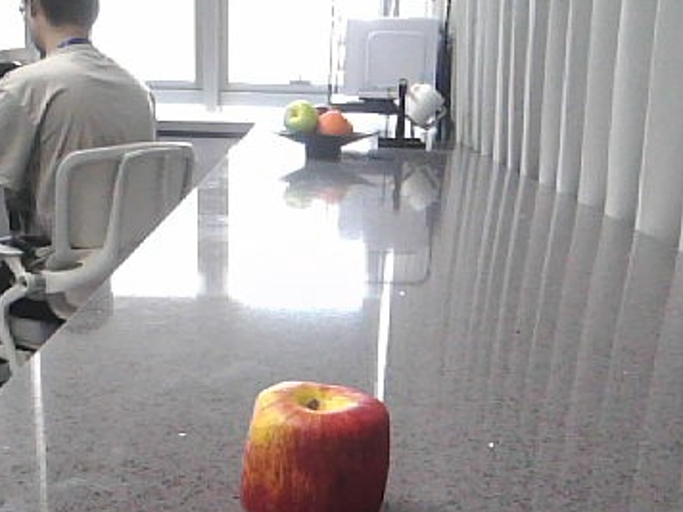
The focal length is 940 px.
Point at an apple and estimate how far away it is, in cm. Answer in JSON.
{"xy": [313, 486], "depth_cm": 39.4}
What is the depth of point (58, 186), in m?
2.191
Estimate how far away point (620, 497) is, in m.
0.479
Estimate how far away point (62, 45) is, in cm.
229.4
